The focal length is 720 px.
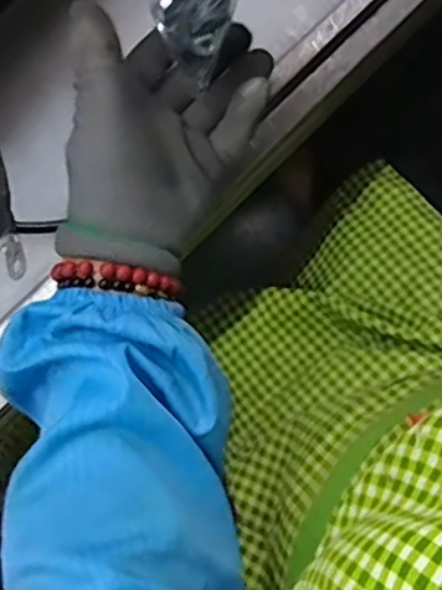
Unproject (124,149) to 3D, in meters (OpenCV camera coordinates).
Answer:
(-0.048, -0.074, 0.363)

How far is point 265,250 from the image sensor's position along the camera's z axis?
4.088 ft

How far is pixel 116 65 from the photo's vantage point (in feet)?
1.181

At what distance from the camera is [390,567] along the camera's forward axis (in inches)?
8.92

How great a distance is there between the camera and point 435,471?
26.6 cm

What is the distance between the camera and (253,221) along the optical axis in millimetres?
1250

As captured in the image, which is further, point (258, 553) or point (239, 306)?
point (239, 306)

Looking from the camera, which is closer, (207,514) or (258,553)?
(207,514)

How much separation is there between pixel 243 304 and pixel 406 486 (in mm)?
398

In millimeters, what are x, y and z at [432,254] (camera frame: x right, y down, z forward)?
(183, -36, 608)

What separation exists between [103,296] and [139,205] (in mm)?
50

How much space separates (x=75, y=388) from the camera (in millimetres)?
351

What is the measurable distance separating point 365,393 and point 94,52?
0.283 m

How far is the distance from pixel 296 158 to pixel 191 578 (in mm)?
900

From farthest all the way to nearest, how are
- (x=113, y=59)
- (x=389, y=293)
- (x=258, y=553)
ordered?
(x=389, y=293)
(x=258, y=553)
(x=113, y=59)

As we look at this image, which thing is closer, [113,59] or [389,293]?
[113,59]

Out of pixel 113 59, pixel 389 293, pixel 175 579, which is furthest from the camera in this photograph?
pixel 389 293

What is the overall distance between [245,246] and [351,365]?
0.674 m

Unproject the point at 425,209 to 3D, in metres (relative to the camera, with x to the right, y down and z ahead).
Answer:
(0.183, -0.077, 0.631)

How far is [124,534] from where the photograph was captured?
0.316 m

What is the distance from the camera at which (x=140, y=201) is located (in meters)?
0.369

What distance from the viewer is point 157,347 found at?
1.126 feet

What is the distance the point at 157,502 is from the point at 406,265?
1.184ft
